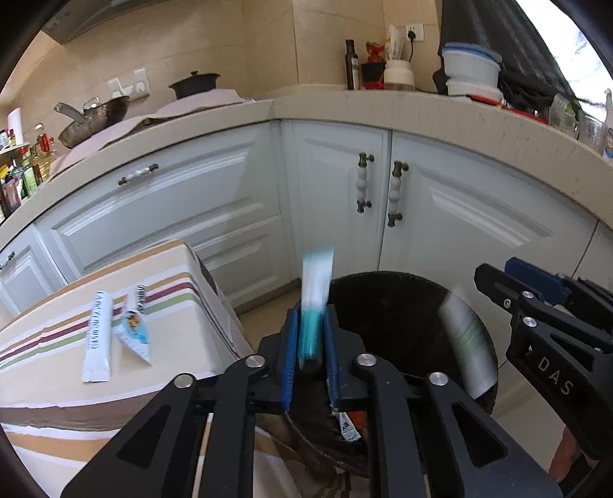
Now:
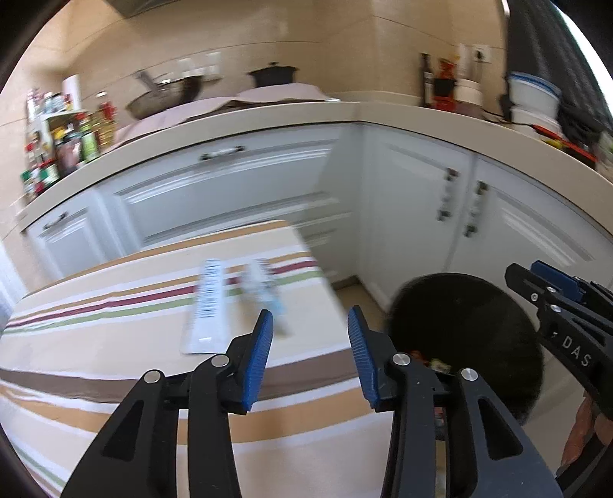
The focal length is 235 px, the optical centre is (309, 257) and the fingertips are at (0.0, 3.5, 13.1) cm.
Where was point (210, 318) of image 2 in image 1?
[95, 349]
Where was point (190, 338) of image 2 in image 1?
[84, 368]
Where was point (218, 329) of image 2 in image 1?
[100, 359]
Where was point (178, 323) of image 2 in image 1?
[81, 355]
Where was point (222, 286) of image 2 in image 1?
[108, 318]
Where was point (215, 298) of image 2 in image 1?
[98, 330]
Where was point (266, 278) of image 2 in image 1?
[138, 307]
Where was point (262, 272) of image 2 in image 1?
[136, 301]
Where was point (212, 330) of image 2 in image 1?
[96, 360]
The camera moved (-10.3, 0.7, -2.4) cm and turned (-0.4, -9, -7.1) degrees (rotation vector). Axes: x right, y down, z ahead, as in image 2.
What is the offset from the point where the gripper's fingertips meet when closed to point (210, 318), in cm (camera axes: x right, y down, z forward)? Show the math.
In image 1: (95, 349)
Lens distortion: too large to triangulate
Depth ≈ 20.3 cm
Right of the camera ≈ -9.3 cm
Down from the camera ≈ 5.8 cm
Offset = (right, down, depth) - fingertips = (-9.3, 5.8, 20.3) - (0.0, 3.5, 13.1) = (-9.3, 2.3, 7.2) cm
Between the fingers? no
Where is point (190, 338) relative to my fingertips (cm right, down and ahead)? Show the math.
In image 1: (84, 368)
Lens distortion: too large to triangulate
Depth ≈ 19.0 cm
Right of the camera ≈ -11.1 cm
Down from the camera ≈ 7.5 cm
Offset = (right, down, depth) - fingertips = (-11.1, 7.5, 19.0) - (0.0, 3.5, 13.1) = (-11.1, 4.0, 5.9) cm
Between the fingers? no
